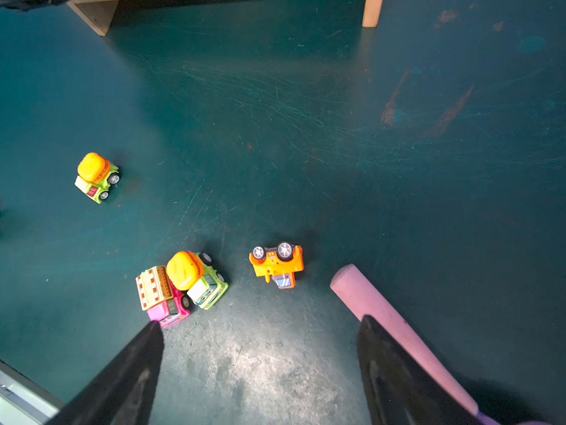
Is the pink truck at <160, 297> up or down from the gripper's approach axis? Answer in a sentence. To aim directly at the pink truck at <160, 297>, the end effector must shift, in its own frame, down.
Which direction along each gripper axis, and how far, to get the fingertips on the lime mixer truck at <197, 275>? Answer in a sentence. The TCP reaches the lime mixer truck at <197, 275> after a tool-frame translation of 4.7 cm to the left, 6.3 cm down and 9.3 cm forward.
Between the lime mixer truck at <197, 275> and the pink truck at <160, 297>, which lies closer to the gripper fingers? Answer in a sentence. Given the lime mixer truck at <197, 275> and the pink truck at <160, 297>, the closer one to the gripper is the lime mixer truck.
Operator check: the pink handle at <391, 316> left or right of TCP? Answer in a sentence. With respect to the fingers, the pink handle at <391, 316> is located on the right.
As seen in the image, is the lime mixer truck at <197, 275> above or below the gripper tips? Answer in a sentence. The lime mixer truck at <197, 275> appears above the gripper tips in the image.
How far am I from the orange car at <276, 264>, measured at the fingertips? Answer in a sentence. The separation between the fingertips and the orange car at <276, 264> measures 10.2 cm.
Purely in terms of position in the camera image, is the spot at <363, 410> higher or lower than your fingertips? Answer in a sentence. The spot at <363, 410> is lower in the camera image.
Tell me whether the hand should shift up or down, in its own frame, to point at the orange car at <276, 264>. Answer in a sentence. In the gripper's frame, the vertical direction toward the orange car at <276, 264> is down.
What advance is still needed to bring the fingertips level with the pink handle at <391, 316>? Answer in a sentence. The fingertips would draw level with the pink handle at <391, 316> after a forward move of 5.1 cm.
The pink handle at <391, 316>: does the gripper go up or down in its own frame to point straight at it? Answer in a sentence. In the gripper frame, the vertical direction toward the pink handle at <391, 316> is down.
